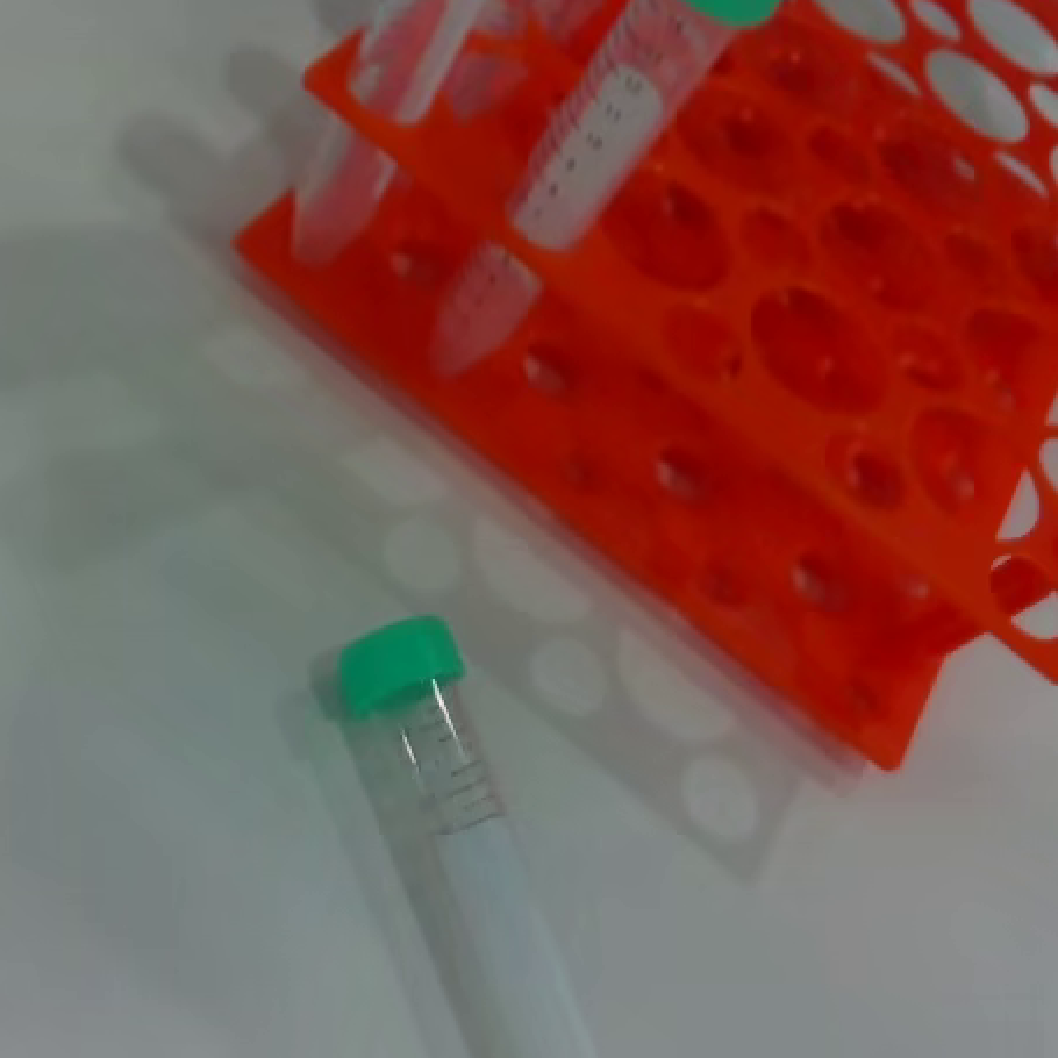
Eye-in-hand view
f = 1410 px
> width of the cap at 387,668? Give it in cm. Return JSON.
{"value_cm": 1.3}
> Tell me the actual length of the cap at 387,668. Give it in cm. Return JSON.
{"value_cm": 2.2}
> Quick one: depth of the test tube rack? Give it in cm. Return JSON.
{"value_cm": 27.1}
